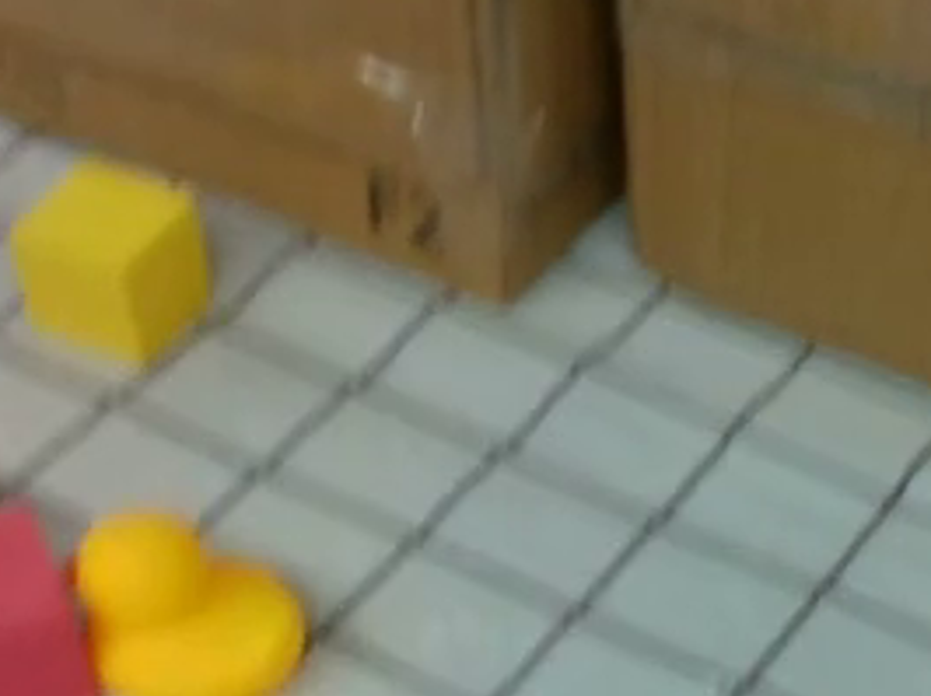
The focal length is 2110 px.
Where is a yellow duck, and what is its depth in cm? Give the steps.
Location: (194, 631)
Edges: (79, 566), (281, 687)
Apparent size = √((281 − 79)² + (687 − 566)²) = 235 px
Real size ≈ 5.1 cm
Depth = focal length × real size / apparent size = 2110 × 5.1 / 235 = 45.8 cm
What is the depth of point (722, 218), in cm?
56.0
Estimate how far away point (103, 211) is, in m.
0.553
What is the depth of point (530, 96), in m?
0.552
